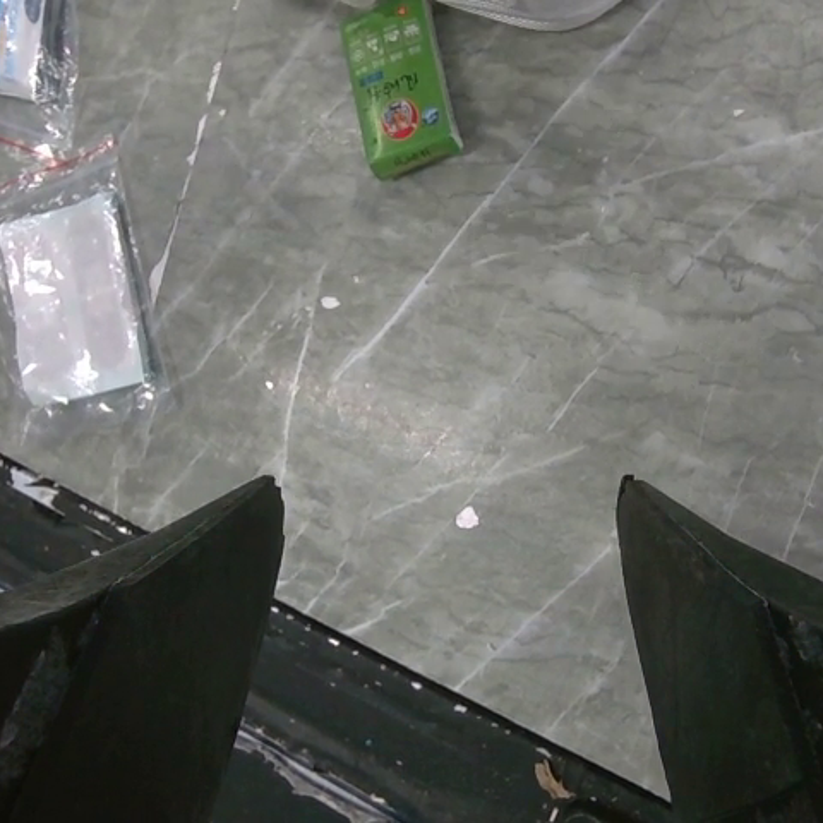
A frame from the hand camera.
Would the gripper have to move left or right to meet the green box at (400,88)? left
Would the hand remain short of the zip bag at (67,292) following a 400 millimeters forward move along its axis? no
Should the end effector go left or right so it's aligned with the zip bag? left
Does the TCP fall short of the green box after 70 millimeters along its heading? yes
